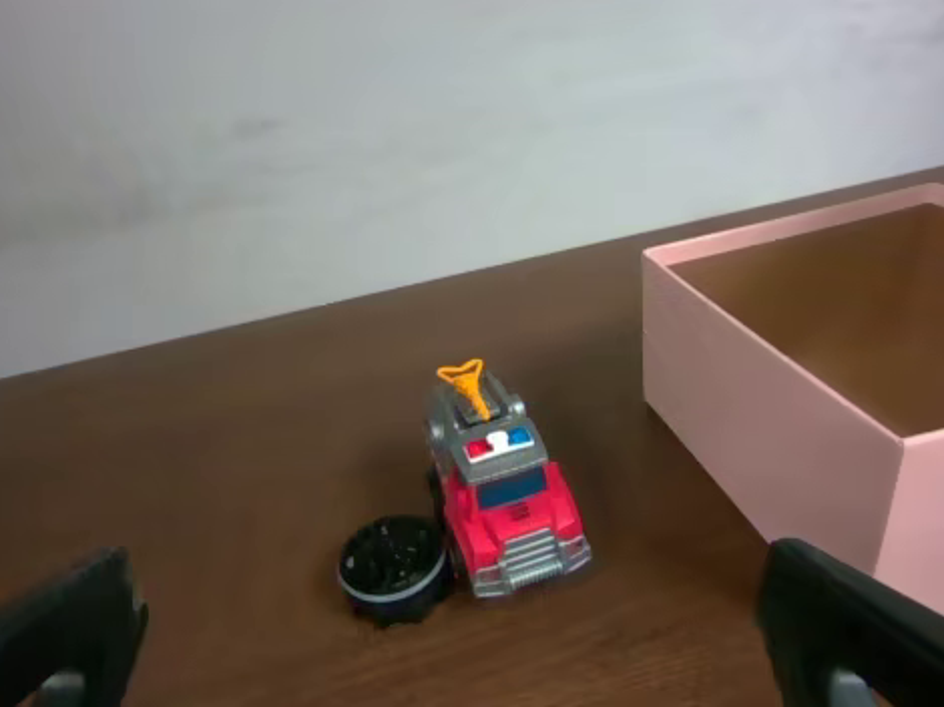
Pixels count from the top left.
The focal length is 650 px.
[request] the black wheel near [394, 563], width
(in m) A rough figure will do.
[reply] It measures about 0.05 m.
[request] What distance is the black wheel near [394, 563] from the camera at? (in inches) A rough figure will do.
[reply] About 12 in from the camera.
